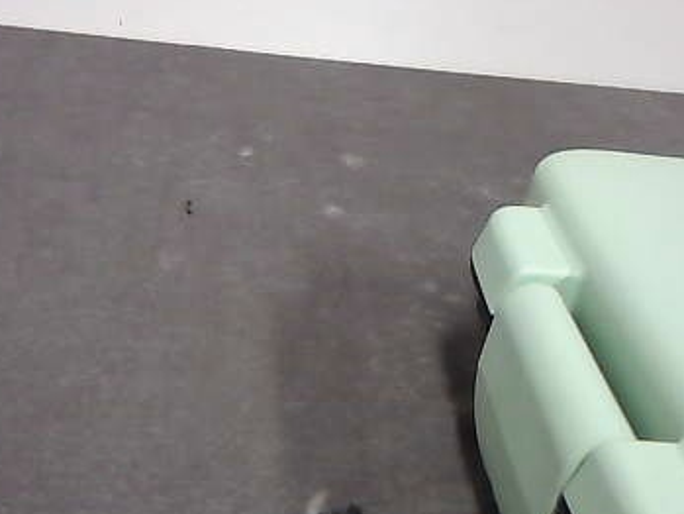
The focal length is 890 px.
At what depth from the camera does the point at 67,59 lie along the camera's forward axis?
2.084ft

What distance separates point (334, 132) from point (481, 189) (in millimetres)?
108

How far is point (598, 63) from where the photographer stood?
72.5 centimetres

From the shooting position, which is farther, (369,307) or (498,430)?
(369,307)

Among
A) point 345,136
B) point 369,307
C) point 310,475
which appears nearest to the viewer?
point 310,475

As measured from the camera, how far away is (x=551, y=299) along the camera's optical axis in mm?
275

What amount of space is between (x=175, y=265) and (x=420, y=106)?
0.293 metres

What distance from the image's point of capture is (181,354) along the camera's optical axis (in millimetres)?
349

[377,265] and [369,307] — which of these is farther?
[377,265]

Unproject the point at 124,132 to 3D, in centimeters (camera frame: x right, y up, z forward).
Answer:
(-12.9, 7.4, 53.5)

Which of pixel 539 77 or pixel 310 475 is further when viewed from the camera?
pixel 539 77

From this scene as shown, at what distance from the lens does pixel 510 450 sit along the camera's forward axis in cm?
25.9

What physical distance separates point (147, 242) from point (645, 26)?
1.538ft

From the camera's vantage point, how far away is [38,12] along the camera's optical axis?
673mm

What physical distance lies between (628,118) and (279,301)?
393mm

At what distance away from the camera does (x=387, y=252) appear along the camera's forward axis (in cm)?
44.4

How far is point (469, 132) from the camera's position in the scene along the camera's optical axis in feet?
2.001

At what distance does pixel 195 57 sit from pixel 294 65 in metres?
0.075

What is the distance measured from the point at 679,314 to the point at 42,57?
51.3 centimetres

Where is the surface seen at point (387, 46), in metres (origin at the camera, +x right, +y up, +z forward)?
(0.035, 0.163, 0.705)

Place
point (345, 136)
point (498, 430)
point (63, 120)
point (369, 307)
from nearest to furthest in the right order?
1. point (498, 430)
2. point (369, 307)
3. point (63, 120)
4. point (345, 136)

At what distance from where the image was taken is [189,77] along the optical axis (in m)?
0.637

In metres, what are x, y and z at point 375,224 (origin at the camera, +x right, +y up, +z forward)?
(0.018, 0.017, 0.471)
